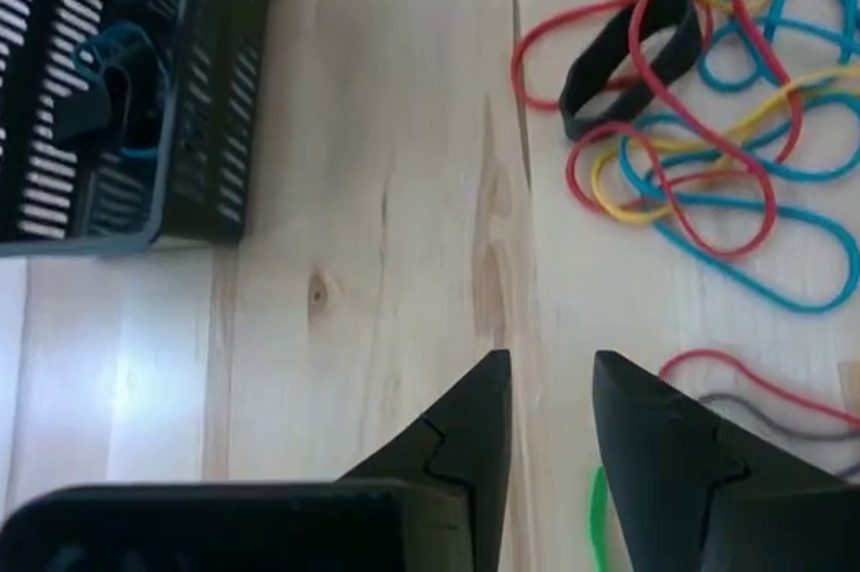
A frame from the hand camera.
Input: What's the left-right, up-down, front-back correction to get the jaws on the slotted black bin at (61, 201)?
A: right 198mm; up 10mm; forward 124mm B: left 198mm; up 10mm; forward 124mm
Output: B
